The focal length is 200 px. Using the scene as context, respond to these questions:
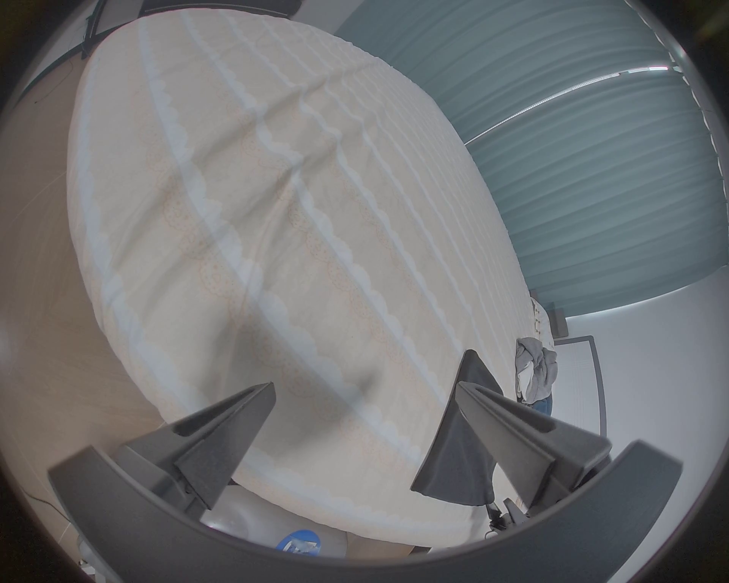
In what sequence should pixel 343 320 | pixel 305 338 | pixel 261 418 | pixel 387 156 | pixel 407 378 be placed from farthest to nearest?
pixel 387 156, pixel 407 378, pixel 343 320, pixel 305 338, pixel 261 418

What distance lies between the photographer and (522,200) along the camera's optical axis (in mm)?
1116

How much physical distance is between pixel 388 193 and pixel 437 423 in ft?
0.938

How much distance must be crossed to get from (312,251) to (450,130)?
3.679 feet

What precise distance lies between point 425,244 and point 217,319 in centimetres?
24.8

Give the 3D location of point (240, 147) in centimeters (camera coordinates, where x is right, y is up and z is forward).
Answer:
(-9.6, 11.2, 11.7)

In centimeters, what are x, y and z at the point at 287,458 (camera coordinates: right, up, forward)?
(-4.9, -10.8, 9.9)

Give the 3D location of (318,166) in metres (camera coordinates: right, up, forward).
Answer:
(-0.042, 0.119, 0.166)

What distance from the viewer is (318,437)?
11.4 centimetres

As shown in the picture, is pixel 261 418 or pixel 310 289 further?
pixel 310 289

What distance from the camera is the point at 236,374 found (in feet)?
0.311

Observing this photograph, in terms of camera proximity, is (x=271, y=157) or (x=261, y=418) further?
(x=271, y=157)

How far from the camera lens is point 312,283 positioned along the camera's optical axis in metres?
0.140

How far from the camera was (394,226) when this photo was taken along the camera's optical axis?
222 millimetres

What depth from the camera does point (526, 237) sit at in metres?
1.228

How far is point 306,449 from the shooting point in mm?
107

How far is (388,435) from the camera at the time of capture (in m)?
0.151

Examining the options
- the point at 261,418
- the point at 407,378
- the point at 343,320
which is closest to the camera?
the point at 261,418

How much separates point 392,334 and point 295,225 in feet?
0.415

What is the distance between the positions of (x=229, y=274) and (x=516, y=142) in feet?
5.629

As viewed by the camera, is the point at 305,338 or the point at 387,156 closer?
the point at 305,338

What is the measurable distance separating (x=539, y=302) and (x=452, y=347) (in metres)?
1.921

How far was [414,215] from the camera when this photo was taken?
0.258 m
